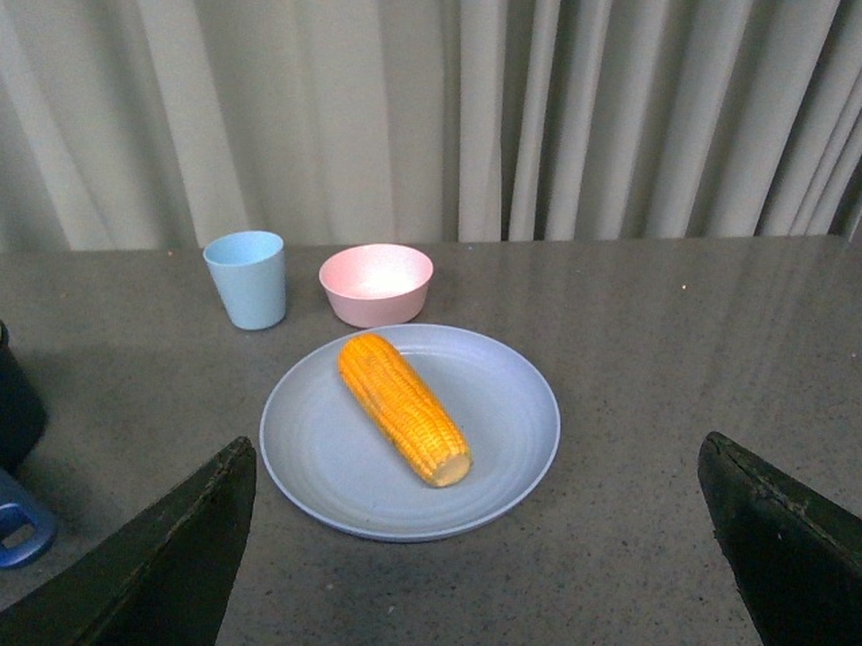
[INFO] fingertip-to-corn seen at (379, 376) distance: 31 cm
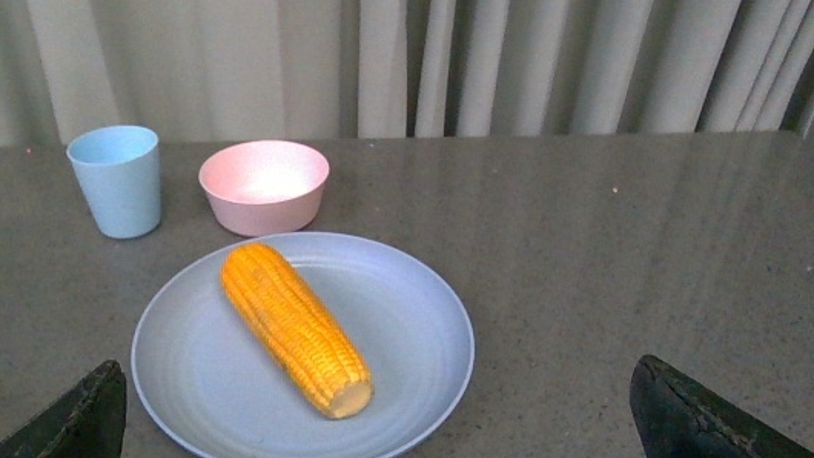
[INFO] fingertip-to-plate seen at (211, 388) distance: 31 cm
